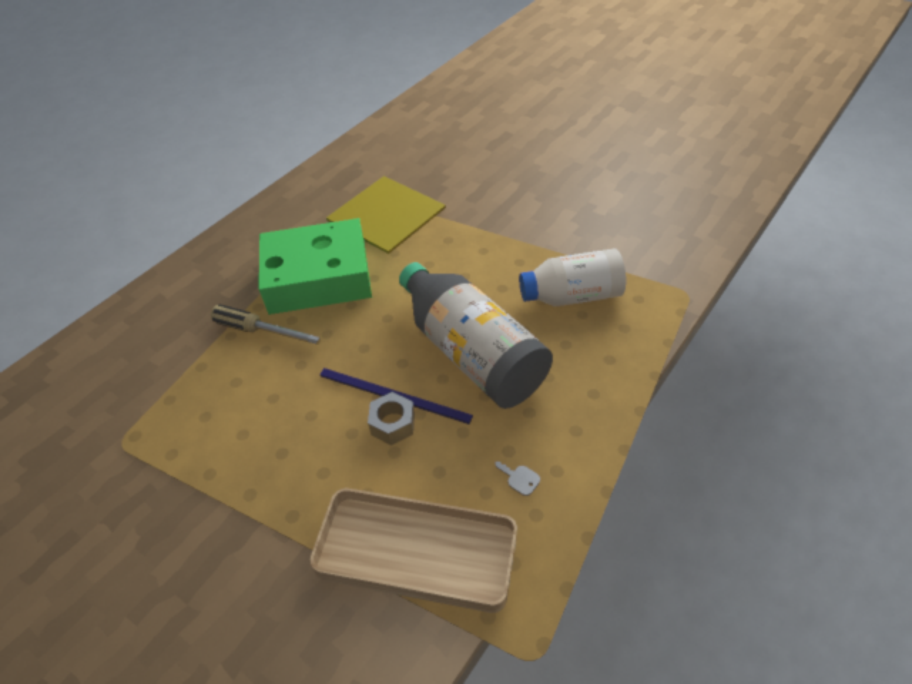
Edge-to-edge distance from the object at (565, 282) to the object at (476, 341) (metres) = 0.04 m
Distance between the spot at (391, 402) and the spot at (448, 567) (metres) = 0.16 m
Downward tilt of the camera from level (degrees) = 49°
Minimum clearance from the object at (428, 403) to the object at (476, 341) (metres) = 0.02 m
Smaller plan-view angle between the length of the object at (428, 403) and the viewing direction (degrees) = 64°
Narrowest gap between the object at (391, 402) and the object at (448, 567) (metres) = 0.06 m
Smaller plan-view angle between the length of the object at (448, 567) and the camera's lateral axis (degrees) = 12°
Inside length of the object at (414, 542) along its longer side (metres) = 0.15 m
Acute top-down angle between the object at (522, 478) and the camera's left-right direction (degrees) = 38°
